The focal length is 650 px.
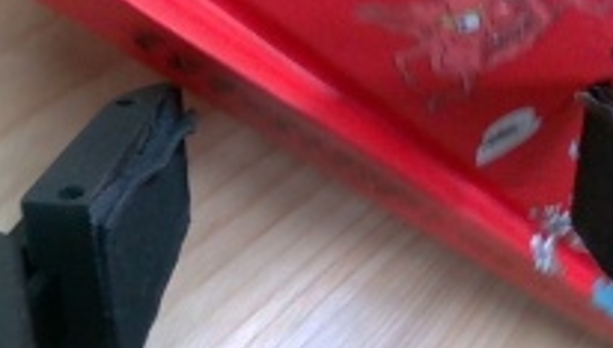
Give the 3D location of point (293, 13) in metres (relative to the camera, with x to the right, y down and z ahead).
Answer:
(-0.002, -0.023, 0.091)

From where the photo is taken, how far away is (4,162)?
0.104m

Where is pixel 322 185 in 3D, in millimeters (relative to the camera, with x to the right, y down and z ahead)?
(4, 2, 146)

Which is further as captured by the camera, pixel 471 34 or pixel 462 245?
pixel 462 245

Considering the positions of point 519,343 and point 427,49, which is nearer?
point 427,49

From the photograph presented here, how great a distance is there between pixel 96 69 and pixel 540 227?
0.096m

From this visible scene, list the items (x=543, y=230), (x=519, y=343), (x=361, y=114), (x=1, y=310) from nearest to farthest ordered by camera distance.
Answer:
(x=1, y=310), (x=361, y=114), (x=543, y=230), (x=519, y=343)

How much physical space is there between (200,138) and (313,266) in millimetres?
37

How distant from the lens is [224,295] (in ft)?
0.411

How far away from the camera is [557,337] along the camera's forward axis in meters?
0.194

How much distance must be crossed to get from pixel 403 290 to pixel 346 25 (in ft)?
0.269

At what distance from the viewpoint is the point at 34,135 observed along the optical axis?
10.8cm

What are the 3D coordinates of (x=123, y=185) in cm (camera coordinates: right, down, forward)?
(-2.0, 0.1, 7.0)

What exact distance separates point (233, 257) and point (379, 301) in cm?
4.1

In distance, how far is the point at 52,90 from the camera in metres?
0.111

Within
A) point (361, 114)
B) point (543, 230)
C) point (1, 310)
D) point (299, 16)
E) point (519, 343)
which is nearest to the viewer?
point (1, 310)

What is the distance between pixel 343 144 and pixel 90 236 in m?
0.058

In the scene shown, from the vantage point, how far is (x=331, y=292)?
14.2cm

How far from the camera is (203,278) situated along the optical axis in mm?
123

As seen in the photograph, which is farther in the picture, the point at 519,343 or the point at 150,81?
the point at 519,343

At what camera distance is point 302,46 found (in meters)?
0.098

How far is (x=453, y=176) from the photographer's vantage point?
0.125 metres
